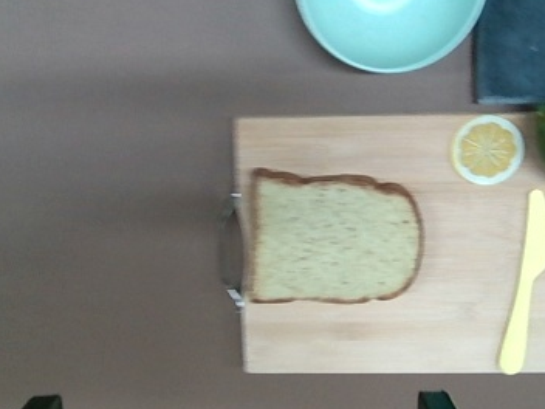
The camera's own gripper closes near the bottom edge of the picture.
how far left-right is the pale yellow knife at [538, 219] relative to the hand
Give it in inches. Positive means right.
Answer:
+9.1
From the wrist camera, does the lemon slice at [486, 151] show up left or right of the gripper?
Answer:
right
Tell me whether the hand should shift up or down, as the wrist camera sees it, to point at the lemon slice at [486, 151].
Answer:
up
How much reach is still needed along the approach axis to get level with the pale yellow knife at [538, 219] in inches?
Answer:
13.4
